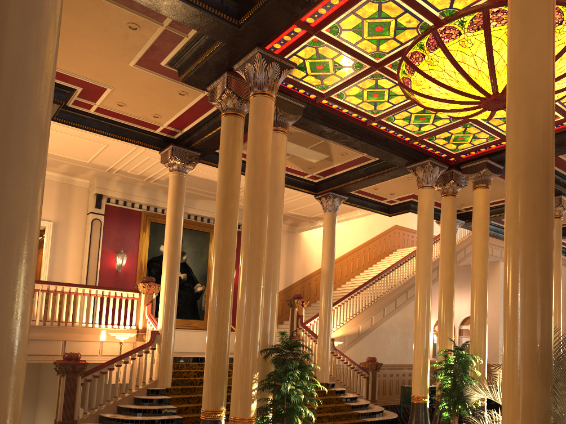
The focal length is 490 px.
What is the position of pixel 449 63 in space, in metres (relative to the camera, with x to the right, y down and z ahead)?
(2.27, -2.02, 7.06)

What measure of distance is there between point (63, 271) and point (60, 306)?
3.16 feet

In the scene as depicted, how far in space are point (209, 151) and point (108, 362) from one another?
4746 millimetres

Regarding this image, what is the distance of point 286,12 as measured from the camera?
646 centimetres

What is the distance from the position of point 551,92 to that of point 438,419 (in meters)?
8.12

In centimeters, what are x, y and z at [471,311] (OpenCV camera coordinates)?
(397, 204, 981)

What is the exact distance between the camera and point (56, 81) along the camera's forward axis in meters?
9.12

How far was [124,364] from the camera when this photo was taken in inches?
369

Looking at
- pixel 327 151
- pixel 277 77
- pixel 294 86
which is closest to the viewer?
pixel 277 77

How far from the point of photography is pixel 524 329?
3.29 meters

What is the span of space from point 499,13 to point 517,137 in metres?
3.34

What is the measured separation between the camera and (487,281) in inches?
388

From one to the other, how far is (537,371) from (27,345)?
3.15 metres

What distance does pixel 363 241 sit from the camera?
68.5 feet

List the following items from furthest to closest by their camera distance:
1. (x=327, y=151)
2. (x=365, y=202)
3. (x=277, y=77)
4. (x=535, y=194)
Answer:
1. (x=365, y=202)
2. (x=327, y=151)
3. (x=277, y=77)
4. (x=535, y=194)

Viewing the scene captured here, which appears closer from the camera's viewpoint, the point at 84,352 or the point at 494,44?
the point at 494,44

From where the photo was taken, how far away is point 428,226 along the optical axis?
10326mm

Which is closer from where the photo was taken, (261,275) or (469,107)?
(261,275)

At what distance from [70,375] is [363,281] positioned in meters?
12.4

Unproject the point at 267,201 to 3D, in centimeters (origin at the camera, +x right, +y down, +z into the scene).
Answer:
(-21, -13, 697)

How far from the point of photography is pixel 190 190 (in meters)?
15.1

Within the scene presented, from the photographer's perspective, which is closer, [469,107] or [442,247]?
[469,107]

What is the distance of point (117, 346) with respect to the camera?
417 inches
